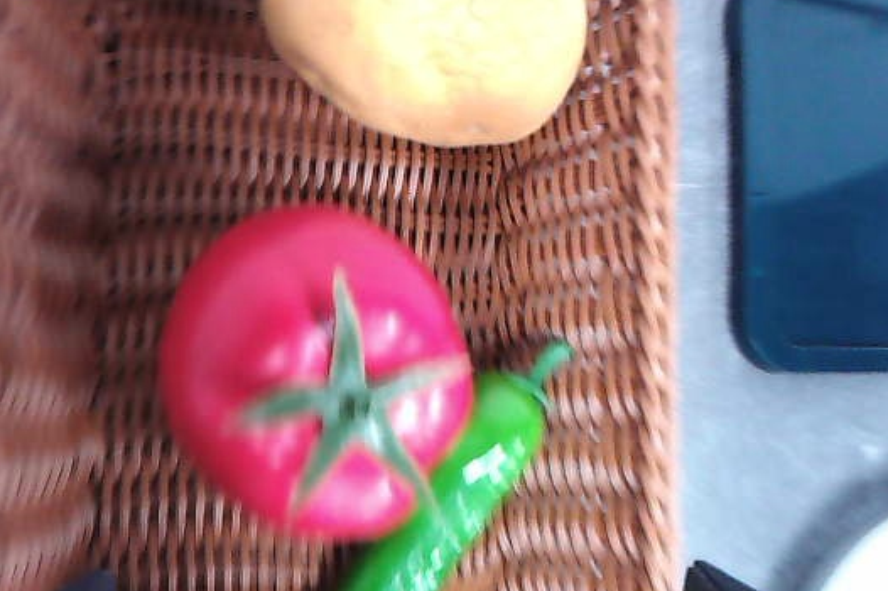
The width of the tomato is 0.078 m.
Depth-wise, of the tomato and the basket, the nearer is the tomato.
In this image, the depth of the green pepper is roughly 0.226 m.
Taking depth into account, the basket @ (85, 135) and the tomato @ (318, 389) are 0.113 m apart.
